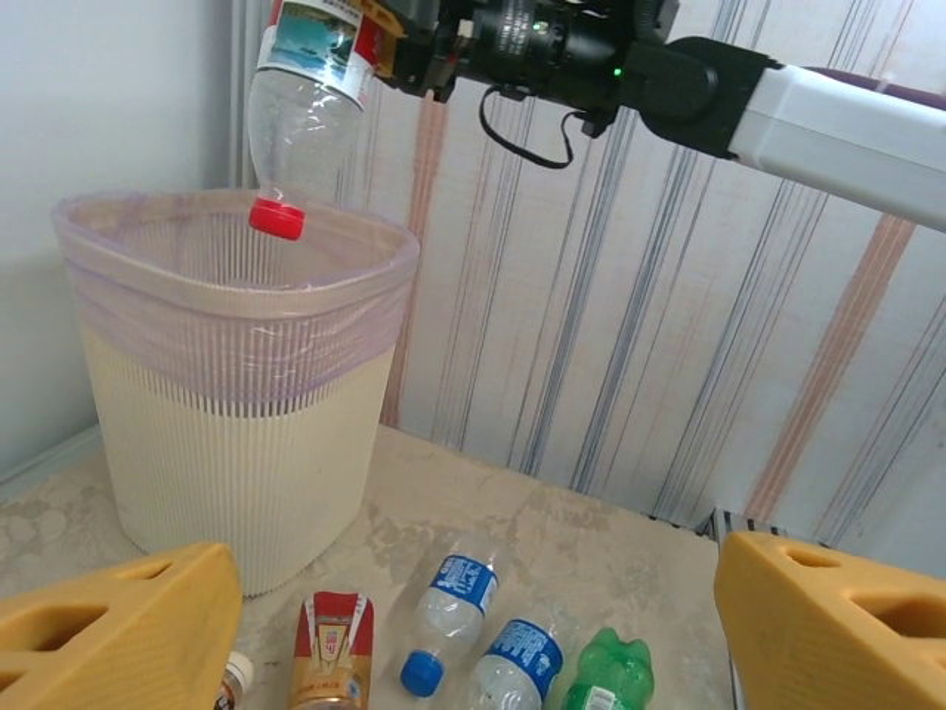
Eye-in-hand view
**Of the bin located at (222, 445) and the red-label bottle located at (303, 130), which would the gripper's fingertips have to travel farther to reach?**
the bin

**Moving the bin located at (222, 445) toward the red cap located at (277, 219): up or down, as seen in the picture?**
up

**Does the red cap located at (277, 219) need moving right or left to be centred horizontally in the frame?**
right

